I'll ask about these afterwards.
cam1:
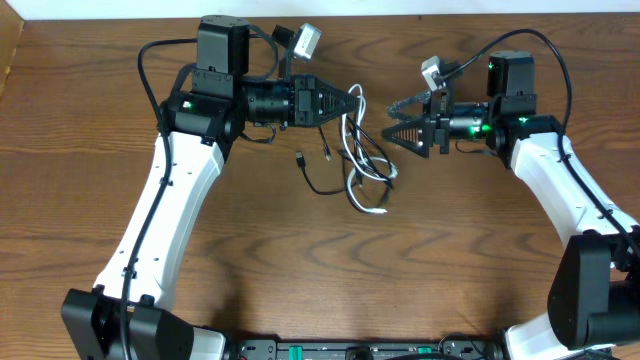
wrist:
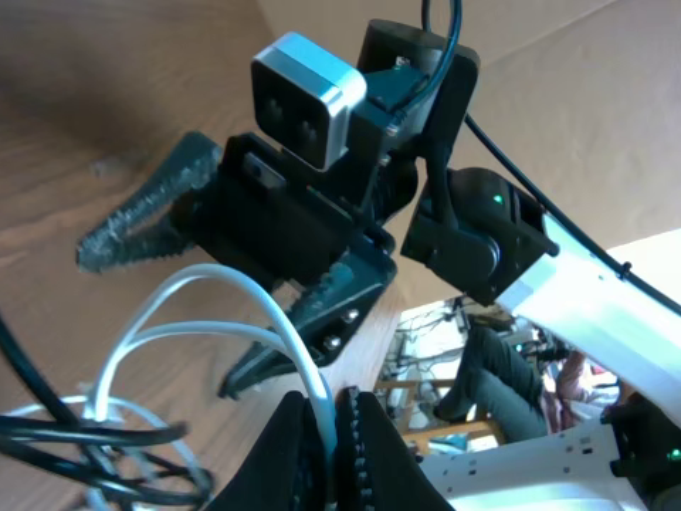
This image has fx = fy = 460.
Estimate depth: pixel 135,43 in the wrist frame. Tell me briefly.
Somewhere near 0.544 m.
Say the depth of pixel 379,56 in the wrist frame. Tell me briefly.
Estimated at 0.243 m.
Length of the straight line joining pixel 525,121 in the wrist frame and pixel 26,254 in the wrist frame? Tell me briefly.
About 0.774 m apart.
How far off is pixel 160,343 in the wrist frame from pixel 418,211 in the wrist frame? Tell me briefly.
0.308 m
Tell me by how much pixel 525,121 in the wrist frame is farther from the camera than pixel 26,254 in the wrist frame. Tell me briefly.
Close to 0.452 m.
